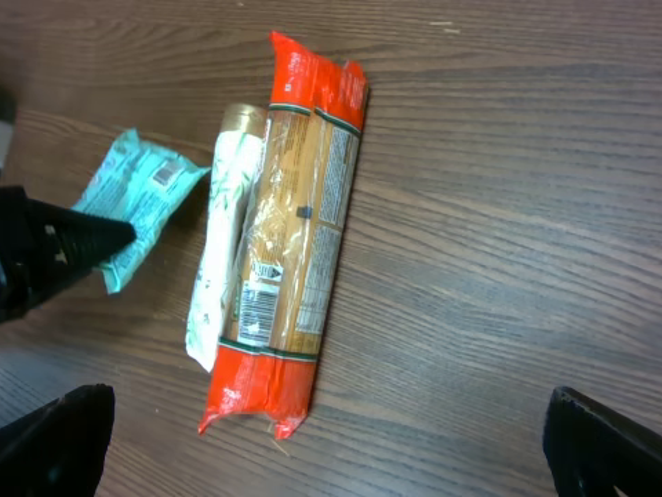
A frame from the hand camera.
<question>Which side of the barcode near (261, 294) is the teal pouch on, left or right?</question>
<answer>left</answer>
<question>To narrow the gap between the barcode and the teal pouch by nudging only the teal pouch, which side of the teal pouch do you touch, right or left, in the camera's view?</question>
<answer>left</answer>
